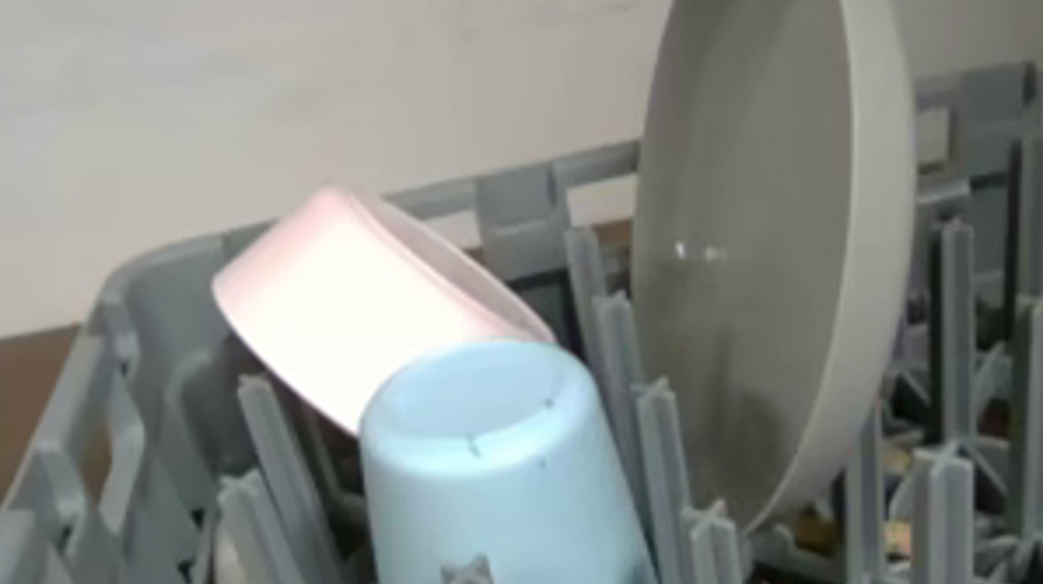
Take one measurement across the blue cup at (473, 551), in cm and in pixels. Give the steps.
Actual span ≈ 6.3 cm
Opposite edges: (380, 567), (639, 525)
Span in the image = √((639 - 380)² + (567 - 525)²) = 262 px
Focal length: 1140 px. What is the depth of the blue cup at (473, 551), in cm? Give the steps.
Depth = focal length × actual span / span in the image = 1140 × 6.3 / 262 = 27.4 cm
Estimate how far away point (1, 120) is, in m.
0.58
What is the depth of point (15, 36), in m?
0.56
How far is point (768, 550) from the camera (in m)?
0.35
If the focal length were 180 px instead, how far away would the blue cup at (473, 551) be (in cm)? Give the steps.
Depth = focal length × actual span / span in the image = 180 × 6.3 / 262 = 4.3 cm
